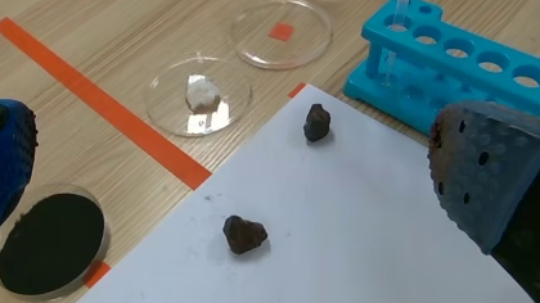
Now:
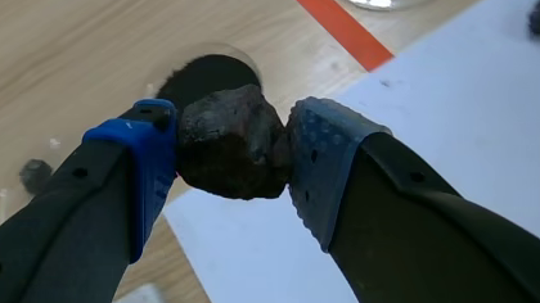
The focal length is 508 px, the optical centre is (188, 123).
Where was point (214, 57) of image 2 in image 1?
[58, 196]
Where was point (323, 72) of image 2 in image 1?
[156, 195]
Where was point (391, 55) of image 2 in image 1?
[209, 173]
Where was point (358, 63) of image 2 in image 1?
[183, 183]
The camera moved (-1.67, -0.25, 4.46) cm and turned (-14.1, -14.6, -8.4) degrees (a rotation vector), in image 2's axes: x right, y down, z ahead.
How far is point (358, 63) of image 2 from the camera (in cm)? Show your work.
Same point in image 1: (183, 183)
Lens distortion: small
Without the rotation = (183, 183) rotated by (14.1, 14.6, 8.4) degrees = (316, 65)
Disparity in x = 316 − 358 = -42 px
Pixels from centre = 316 − 188 = 128 px
Depth = (focal length × move right − pixels from centre × move ahead) / disparity = (508 × (-1.67) − 128 × 4.46) / (-42) = (-848.36 − 570.88) / (-42) = -1419.24 / (-42) = 33.8 cm
